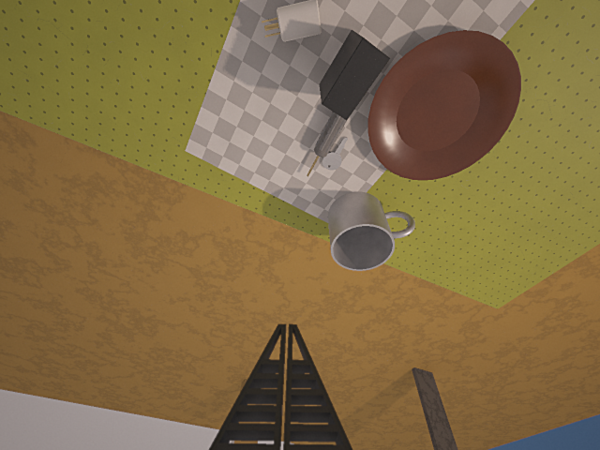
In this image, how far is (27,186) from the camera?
59.80 inches

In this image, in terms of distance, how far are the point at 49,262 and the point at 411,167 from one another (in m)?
2.356

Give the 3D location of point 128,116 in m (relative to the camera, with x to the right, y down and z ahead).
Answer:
(-0.229, -0.145, 0.382)

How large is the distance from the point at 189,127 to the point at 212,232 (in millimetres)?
1362

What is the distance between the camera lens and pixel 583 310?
2.052 m

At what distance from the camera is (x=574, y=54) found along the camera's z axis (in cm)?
32.6

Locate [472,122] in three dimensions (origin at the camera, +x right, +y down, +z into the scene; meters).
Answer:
(0.225, -0.133, 0.371)

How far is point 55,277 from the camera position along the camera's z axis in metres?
1.976

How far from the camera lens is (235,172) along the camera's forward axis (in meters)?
0.428

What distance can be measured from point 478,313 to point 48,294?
10.390ft

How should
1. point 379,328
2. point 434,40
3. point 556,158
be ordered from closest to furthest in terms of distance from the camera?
point 434,40 → point 556,158 → point 379,328

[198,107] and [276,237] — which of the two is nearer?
[198,107]

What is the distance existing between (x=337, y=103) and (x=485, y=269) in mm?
458

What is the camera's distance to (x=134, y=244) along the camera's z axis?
1760 mm

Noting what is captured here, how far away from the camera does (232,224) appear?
1.645 m

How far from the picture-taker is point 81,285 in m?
2.020

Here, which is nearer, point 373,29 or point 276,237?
point 373,29

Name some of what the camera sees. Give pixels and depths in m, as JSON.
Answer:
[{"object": "box", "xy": [351, 74], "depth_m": 0.265}, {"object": "key", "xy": [334, 157], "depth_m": 0.405}, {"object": "plate", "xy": [444, 105], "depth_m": 0.359}, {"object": "mug", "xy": [363, 239], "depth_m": 0.482}, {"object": "screwdriver", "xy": [328, 137], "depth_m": 0.370}, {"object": "charger", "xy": [296, 21], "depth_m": 0.283}]
